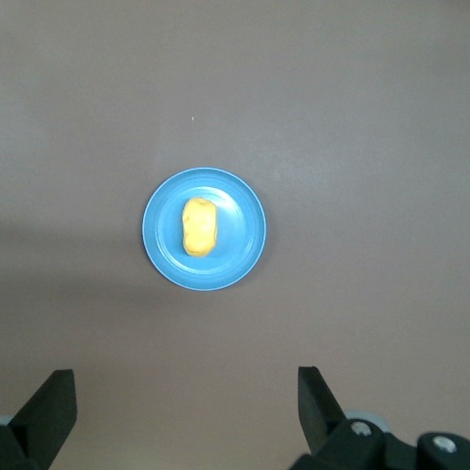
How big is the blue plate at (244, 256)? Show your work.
Actual size ≈ 19.9 cm
Opposite edges: (142, 229), (266, 229)
Apparent size = 266 − 142 = 124 px
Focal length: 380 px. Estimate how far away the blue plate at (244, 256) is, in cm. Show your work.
Depth = focal length × actual size / apparent size = 380 × 19.9 / 124 = 61.0 cm
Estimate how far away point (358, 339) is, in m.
0.646
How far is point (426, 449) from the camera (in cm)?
9.3
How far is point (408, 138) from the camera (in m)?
0.612
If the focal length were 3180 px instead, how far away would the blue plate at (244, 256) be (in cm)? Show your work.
Depth = focal length × actual size / apparent size = 3180 × 19.9 / 124 = 510.3 cm
